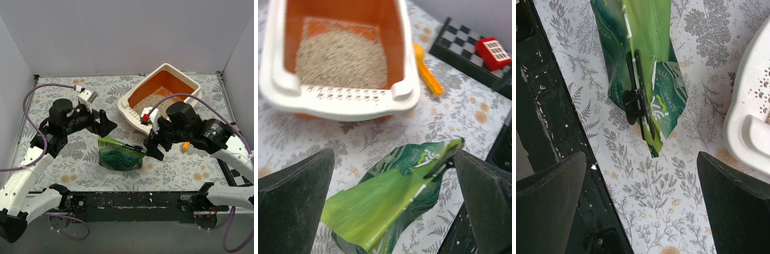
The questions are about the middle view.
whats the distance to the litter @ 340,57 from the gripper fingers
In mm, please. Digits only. 416
